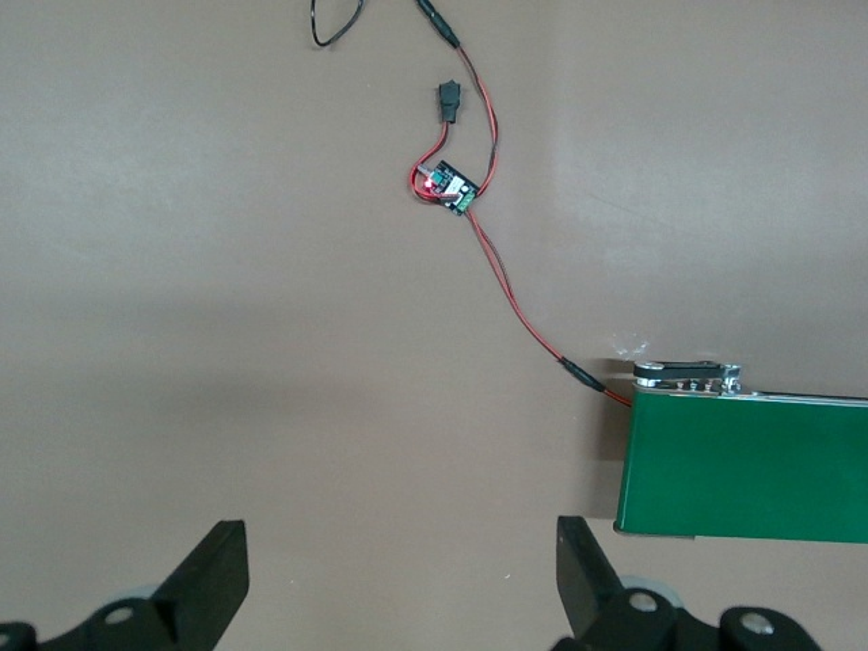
Estimate the sideways and vertical offset of the small circuit board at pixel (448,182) from the gripper's line of sight.
=> 20 mm right, 180 mm up
Measured only along the gripper's pointing direction, how far away from the fingertips is the small circuit board?
=> roughly 387 mm
